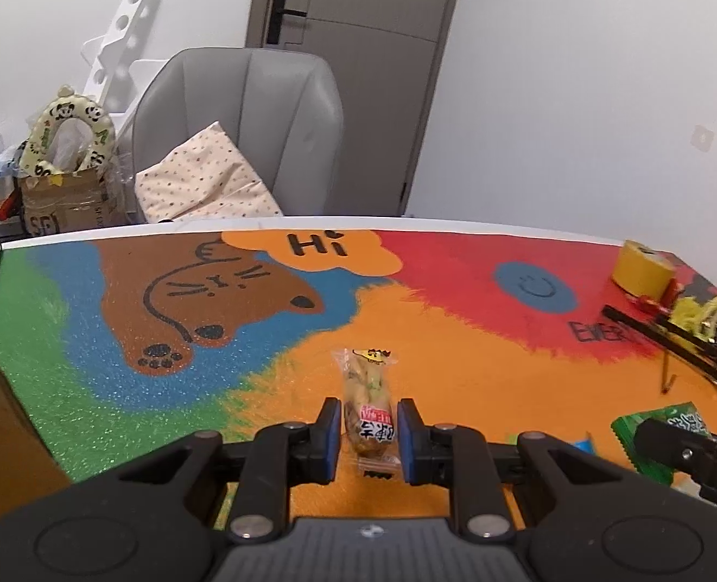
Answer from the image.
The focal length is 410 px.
| foreground pick, the point at (159, 36) vs the yellow snack packet at pixel (368, 400) | yellow snack packet at pixel (368, 400) |
| foreground pick, the point at (398, 238) vs the point at (534, 104) | point at (398, 238) |
| foreground pick, the point at (525, 44) vs the point at (188, 162) | point at (188, 162) |
| foreground pick, the point at (568, 366) vs the point at (477, 205) | point at (568, 366) |
